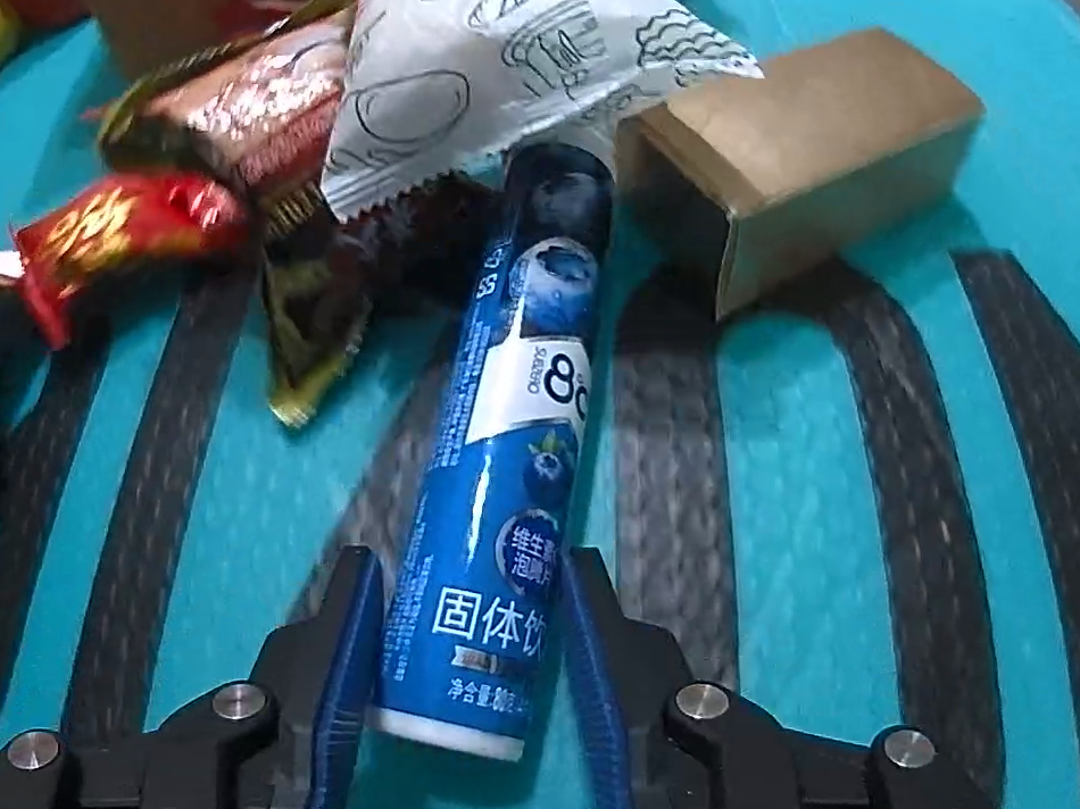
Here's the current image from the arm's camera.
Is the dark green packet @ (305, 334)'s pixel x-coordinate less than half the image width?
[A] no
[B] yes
B
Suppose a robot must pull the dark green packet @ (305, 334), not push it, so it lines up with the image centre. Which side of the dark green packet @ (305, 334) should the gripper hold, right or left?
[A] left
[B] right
B
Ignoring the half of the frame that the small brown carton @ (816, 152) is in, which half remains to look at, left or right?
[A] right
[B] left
B
